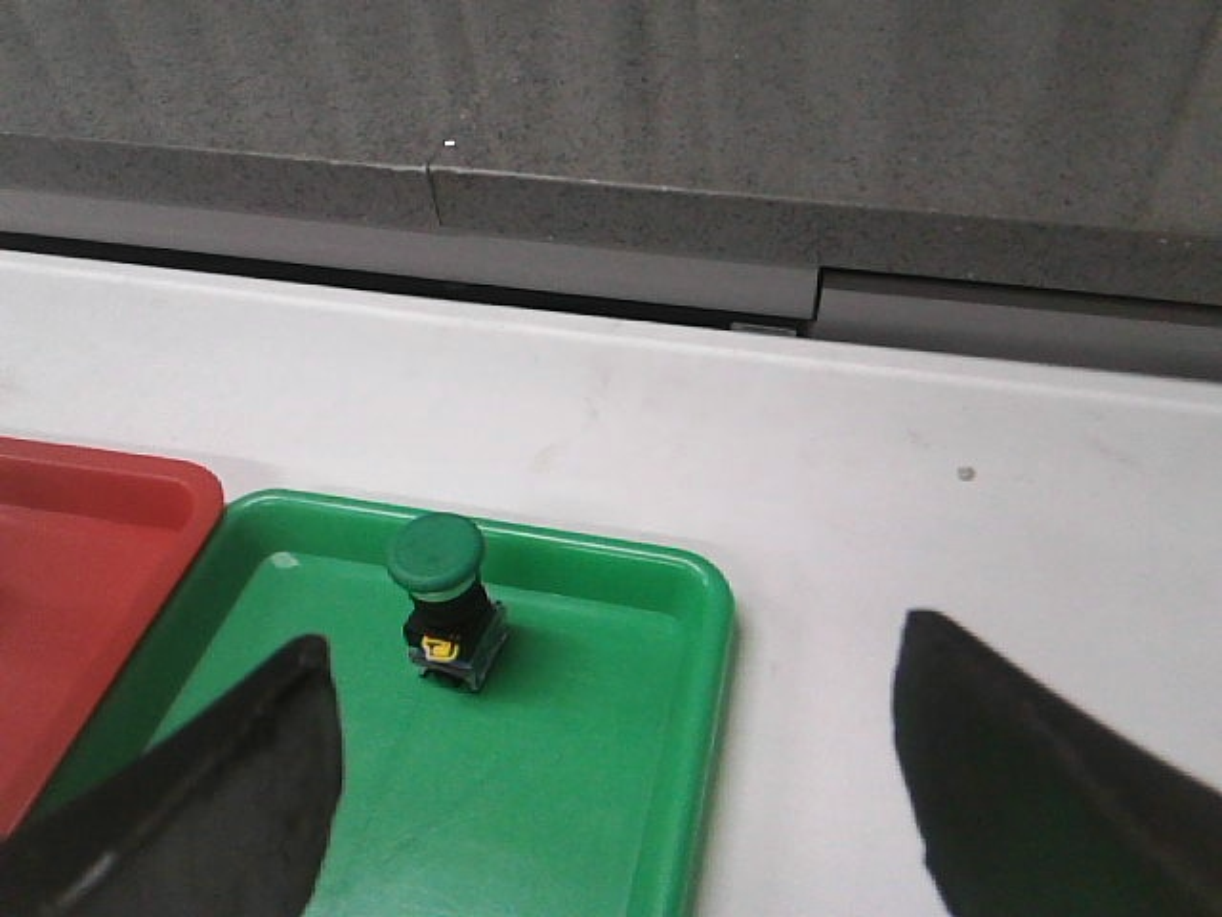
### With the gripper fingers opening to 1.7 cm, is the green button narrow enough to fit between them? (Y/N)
N

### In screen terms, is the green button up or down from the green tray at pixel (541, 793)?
Up

